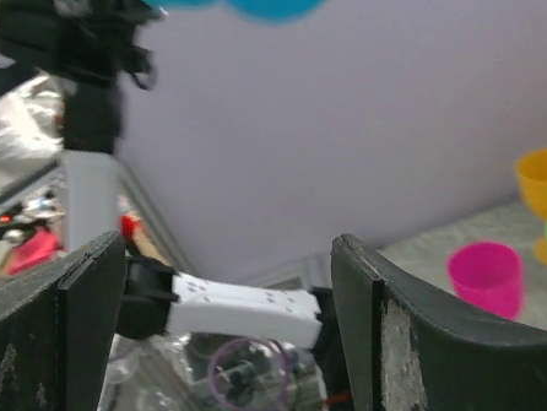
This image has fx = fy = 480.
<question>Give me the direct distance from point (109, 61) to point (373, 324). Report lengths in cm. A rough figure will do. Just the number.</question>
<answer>43</answer>
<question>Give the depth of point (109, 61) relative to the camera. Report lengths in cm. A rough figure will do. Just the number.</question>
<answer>45</answer>
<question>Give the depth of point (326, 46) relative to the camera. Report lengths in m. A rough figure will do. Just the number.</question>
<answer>0.76</answer>
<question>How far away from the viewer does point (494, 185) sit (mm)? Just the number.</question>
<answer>918</answer>
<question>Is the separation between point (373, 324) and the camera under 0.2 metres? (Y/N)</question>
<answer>Y.</answer>
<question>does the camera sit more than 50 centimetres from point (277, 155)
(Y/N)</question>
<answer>Y.</answer>
